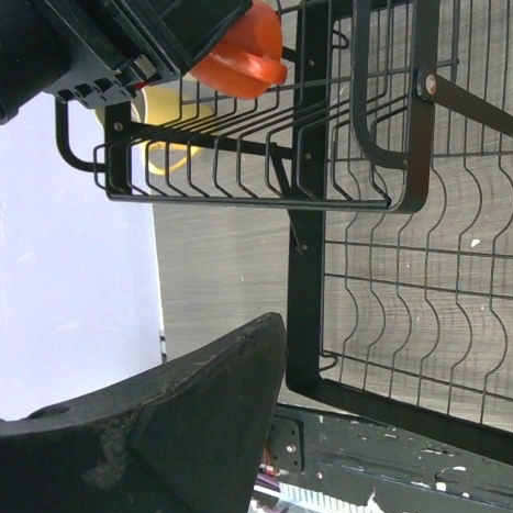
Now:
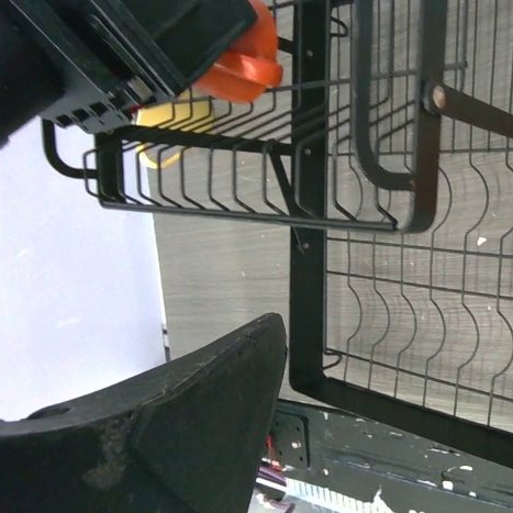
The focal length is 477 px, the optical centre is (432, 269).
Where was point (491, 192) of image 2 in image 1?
[485, 195]
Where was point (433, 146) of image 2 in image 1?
[426, 131]
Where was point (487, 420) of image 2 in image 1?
[479, 418]
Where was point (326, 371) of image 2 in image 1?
[322, 373]
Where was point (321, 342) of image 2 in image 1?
[318, 343]
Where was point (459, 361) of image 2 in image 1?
[453, 361]
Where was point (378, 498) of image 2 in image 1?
[372, 501]
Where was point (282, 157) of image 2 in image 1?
[283, 160]
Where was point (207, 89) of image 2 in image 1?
[212, 83]
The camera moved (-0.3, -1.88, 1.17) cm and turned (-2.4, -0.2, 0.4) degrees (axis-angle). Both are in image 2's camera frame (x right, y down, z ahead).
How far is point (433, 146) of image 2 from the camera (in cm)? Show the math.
Match in image 1: (426, 131)
Lens distortion: small
Corrected for the turn = (426, 131) rotated by (2.4, 0.2, -0.4) degrees = (427, 109)
Disparity in y = 109 - 146 = -37 px
Pixels from centre = 109 - 269 = -160 px
Depth = (focal length × move down - pixels from centre × move ahead) / disparity = (477 × (-1.88) - (-160) × 1.17) / (-37) = (-896.76 - (-187.2)) / (-37) = -709.56 / (-37) = 19.2 cm
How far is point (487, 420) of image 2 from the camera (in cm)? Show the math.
Match in image 1: (479, 418)
Lens distortion: small
Corrected for the turn = (479, 418) rotated by (2.4, 0.2, -0.4) degrees = (481, 396)
Disparity in y = 396 - 420 = -24 px
Pixels from centre = 396 - 269 = 127 px
Depth = (focal length × move down - pixels from centre × move ahead) / disparity = (477 × (-1.88) - 127 × 1.17) / (-24) = (-896.76 - 148.59) / (-24) = -1045.35 / (-24) = 43.6 cm
